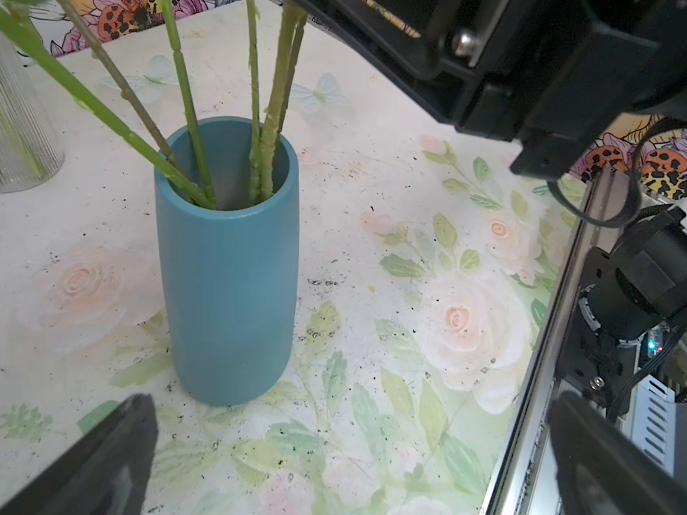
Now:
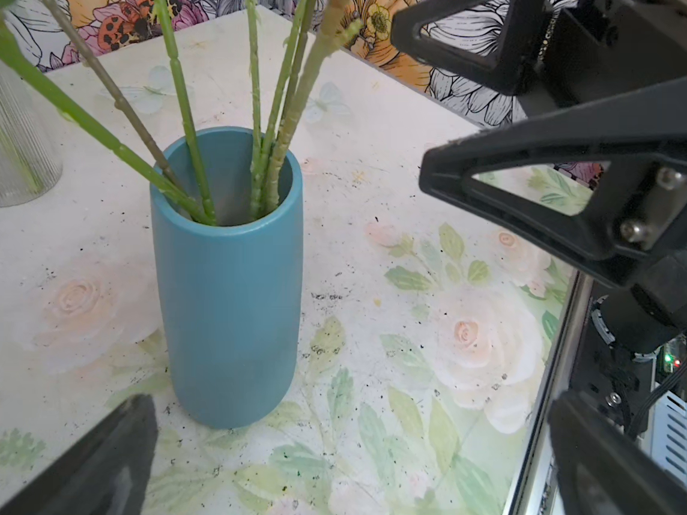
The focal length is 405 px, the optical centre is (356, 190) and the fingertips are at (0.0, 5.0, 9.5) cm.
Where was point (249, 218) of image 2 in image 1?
[248, 204]
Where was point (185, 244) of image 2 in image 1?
[187, 227]
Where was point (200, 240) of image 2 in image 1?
[202, 224]
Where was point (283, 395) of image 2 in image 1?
[280, 375]
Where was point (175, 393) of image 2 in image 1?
[176, 372]
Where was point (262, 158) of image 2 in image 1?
[260, 147]
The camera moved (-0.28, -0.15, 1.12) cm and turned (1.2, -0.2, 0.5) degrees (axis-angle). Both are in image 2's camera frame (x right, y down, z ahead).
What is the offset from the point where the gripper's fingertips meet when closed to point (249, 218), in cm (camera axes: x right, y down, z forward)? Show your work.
Match in image 1: (248, 204)
Lens distortion: small
Without the rotation = (248, 204) rotated by (-1.2, 0.2, -0.5) degrees = (250, 213)
Shift in y = 213 − 218 = -5 px, too small to triangulate
Depth ≈ 24.3 cm
Right of the camera = (x − centre x) × depth ÷ focal length = (249 − 356) × 24.3 ÷ 405 = -6.4 cm
Down from the camera = (y − centre y) × depth ÷ focal length = (218 − 190) × 24.3 ÷ 405 = 1.7 cm
Offset = (right, down, depth) − fingertips = (-6.4, 1.7, 24.3) − (0.0, 5.0, 9.5) = (-6.4, -3.3, 14.8) cm
Would closing now pinch that exact spot? no
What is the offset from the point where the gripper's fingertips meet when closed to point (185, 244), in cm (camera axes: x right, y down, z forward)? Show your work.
Match in image 1: (187, 227)
Lens distortion: small
Without the rotation = (187, 227) rotated by (-1.2, 0.2, -0.5) degrees = (189, 237)
Shift in y = 237 − 244 = -7 px, too small to triangulate
Depth ≈ 17.7 cm
Right of the camera ≈ -7.4 cm
Down from the camera ≈ 2.2 cm
Offset = (right, down, depth) − fingertips = (-7.4, 2.2, 17.7) − (0.0, 5.0, 9.5) = (-7.4, -2.8, 8.2) cm
Would closing now pinch that exact spot? no
